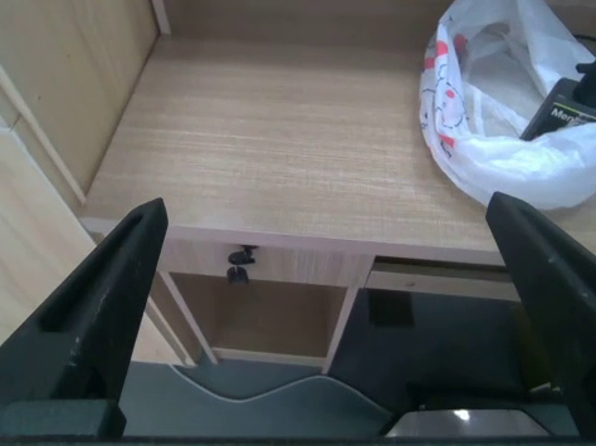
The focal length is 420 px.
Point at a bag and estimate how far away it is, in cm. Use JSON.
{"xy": [513, 157], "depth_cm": 39.2}
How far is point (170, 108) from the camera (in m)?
0.507
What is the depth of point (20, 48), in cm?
32.6
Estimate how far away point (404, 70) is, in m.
0.563
